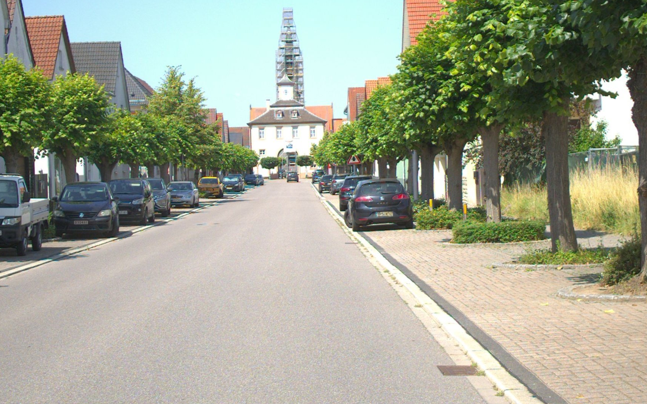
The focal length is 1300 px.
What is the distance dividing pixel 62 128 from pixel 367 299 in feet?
90.8

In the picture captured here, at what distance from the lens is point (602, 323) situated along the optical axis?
12522 mm

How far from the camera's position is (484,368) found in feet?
34.6

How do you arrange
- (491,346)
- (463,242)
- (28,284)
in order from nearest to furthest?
1. (491,346)
2. (28,284)
3. (463,242)

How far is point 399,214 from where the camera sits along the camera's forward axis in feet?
119

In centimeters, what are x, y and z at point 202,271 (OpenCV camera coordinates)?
(-194, 111, 2078)

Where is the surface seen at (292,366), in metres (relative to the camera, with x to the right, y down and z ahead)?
(-0.25, 1.32, 10.52)

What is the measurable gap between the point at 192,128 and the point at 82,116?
102ft

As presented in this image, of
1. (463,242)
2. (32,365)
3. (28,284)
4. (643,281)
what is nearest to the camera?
(32,365)

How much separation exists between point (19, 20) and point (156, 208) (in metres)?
9.35

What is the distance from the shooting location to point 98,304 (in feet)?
52.8

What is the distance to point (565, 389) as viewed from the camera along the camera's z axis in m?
9.25

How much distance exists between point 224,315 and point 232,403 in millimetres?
5593

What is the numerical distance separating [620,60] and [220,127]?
6582 cm

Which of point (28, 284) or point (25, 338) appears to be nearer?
point (25, 338)

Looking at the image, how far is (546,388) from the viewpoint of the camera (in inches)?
364

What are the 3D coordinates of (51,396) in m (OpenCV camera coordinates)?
(-1.91, 1.36, 9.15)

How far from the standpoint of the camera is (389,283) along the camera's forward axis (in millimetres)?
18797

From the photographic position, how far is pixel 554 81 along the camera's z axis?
16.2 m

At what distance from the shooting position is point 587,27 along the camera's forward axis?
45.7 ft

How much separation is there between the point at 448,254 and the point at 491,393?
1493 centimetres

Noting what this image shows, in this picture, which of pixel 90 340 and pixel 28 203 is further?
pixel 28 203

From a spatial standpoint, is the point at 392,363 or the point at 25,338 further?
the point at 25,338
